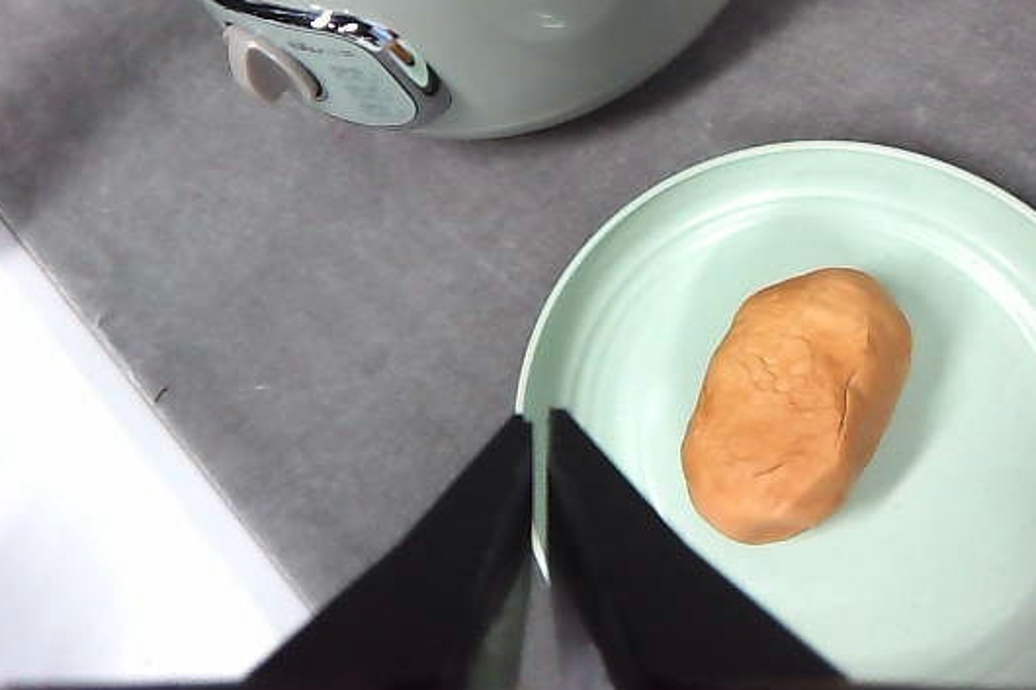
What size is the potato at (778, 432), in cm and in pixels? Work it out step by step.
True size ≈ 9.0 cm
Opposite edges: (727, 535), (858, 273)
Apparent size = √((858 - 727)² + (535 - 273)²) = 293 px
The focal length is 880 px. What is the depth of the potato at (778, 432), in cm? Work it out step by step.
Distance = focal length × true size / apparent size = 880 × 9.0 / 293 = 27.0 cm
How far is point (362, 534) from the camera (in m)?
0.346
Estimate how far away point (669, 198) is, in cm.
32.8
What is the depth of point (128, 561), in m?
0.374
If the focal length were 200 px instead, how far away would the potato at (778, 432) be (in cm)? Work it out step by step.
Distance = focal length × true size / apparent size = 200 × 9.0 / 293 = 6.1 cm
